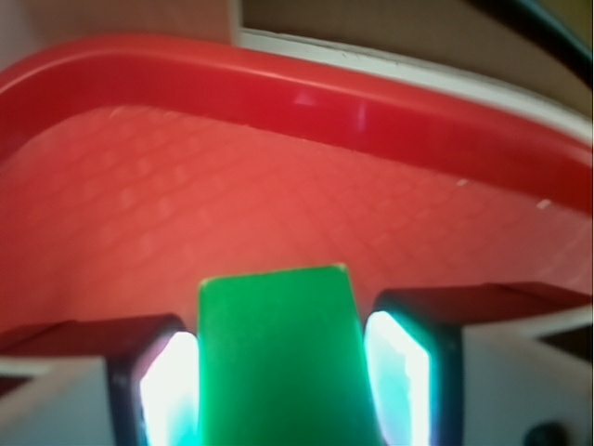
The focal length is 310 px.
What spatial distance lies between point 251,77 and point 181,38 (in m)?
0.028

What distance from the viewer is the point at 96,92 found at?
9.5cm

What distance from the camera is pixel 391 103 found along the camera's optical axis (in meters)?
0.086

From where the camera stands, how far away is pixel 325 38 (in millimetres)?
129

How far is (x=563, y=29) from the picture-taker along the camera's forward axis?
10.1cm

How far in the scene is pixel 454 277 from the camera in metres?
0.082

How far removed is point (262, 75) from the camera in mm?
87

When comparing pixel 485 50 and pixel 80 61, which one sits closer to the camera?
pixel 80 61

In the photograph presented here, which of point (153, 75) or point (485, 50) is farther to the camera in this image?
point (485, 50)

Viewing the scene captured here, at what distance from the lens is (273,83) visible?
0.288 feet

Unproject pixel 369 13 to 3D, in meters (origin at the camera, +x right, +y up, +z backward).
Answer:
(0.035, 0.085, -0.117)

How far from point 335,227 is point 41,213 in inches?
3.35

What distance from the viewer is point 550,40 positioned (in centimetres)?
10.7

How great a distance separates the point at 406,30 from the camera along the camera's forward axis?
0.390 ft

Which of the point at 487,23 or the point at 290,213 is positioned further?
the point at 487,23

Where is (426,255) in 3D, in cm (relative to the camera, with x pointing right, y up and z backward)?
(4.0, -0.8, -8.5)

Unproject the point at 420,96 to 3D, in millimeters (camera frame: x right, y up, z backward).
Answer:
(40, 38, -86)

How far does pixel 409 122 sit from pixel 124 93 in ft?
0.295

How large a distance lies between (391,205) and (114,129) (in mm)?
91
